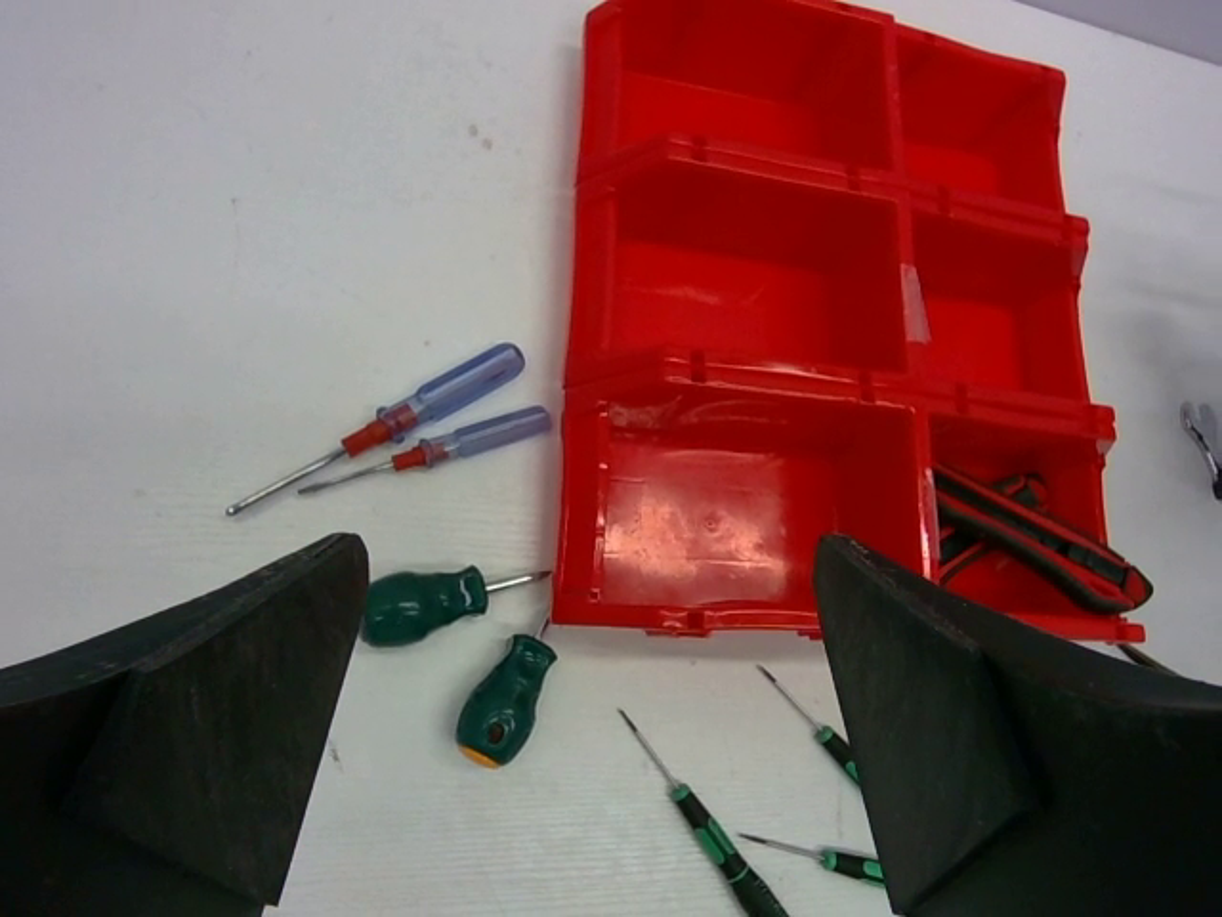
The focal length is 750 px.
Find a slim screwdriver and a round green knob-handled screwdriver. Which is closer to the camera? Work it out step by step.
Slim screwdriver: at (829, 740), depth ≈ 40.2 cm
Round green knob-handled screwdriver: at (493, 726), depth ≈ 33.1 cm
Comparison: 33.1 < 40.2
Closer to the camera: round green knob-handled screwdriver
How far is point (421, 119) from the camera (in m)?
0.424
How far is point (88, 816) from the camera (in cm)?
7.2
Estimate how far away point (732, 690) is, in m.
0.396
